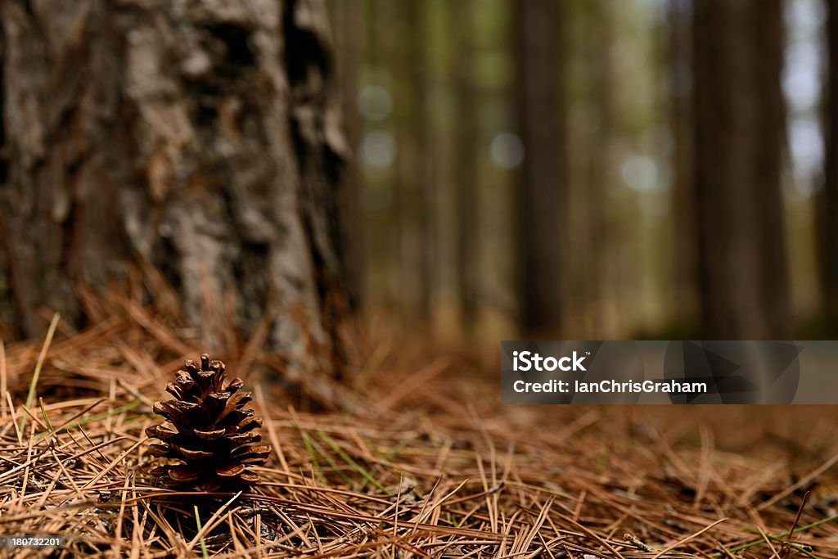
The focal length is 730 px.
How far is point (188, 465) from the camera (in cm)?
28.9
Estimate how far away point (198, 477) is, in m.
0.287
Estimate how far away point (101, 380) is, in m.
0.374
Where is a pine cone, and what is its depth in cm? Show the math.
Pixel: (206, 430)
Edges: (201, 355), (214, 489)
Size in pixels = √((214 − 201)² + (489 − 355)²) = 135 px
Real size ≈ 5.3 cm
Depth = focal length × real size / size in pixels = 730 × 5.3 / 135 = 28.7 cm
